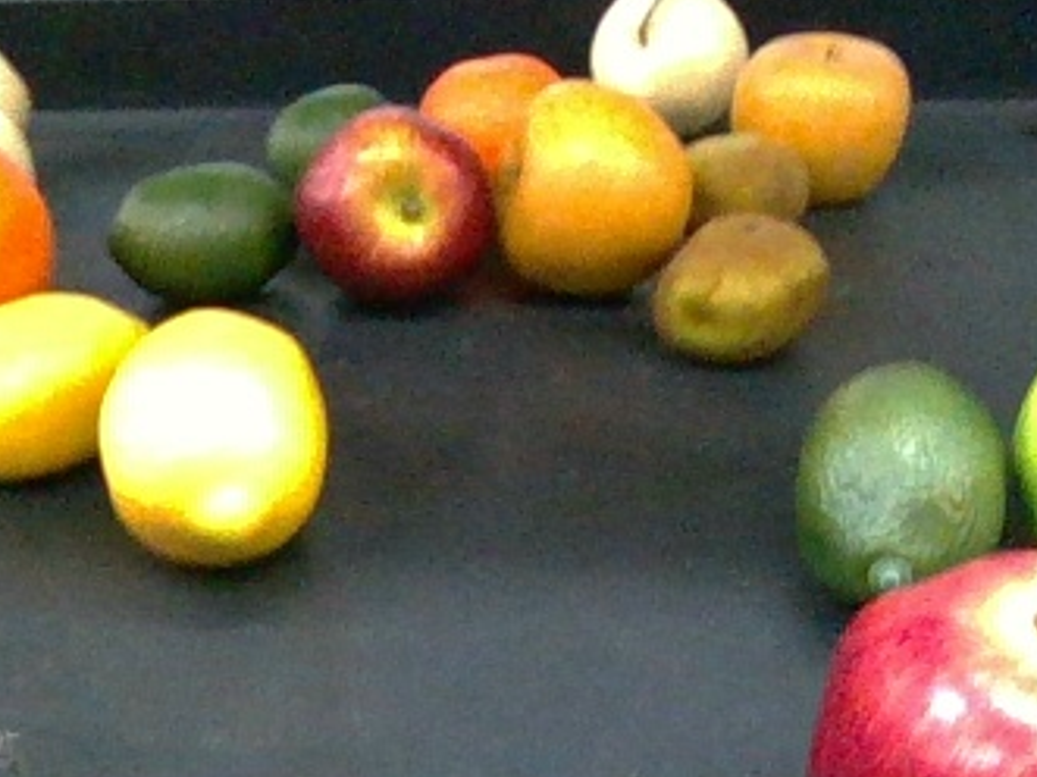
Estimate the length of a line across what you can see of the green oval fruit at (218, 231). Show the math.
Real size ≈ 7.4 cm
Edges: (114, 231), (292, 231)
Size in pixels = 292 - 114 = 178 px
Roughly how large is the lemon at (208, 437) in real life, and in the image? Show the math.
Real size ≈ 6.8 cm
Edges: (101, 437), (327, 437)
Size in pixels = 327 - 101 = 226 px
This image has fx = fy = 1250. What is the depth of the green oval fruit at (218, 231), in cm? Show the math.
Distance from the camera = focal length · real size / size in pixels = 1250 · 7.4 / 178 = 52.0 cm
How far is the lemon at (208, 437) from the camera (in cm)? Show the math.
Distance from the camera = focal length · real size / size in pixels = 1250 · 6.8 / 226 = 37.6 cm
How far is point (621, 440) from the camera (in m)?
0.452
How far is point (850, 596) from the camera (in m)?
0.343
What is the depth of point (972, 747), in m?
0.208
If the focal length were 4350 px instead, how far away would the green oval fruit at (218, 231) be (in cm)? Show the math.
Distance from the camera = focal length · real size / size in pixels = 4350 · 7.4 / 178 = 180.8 cm
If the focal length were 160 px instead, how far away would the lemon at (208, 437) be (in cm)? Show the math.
Distance from the camera = focal length · real size / size in pixels = 160 · 6.8 / 226 = 4.8 cm
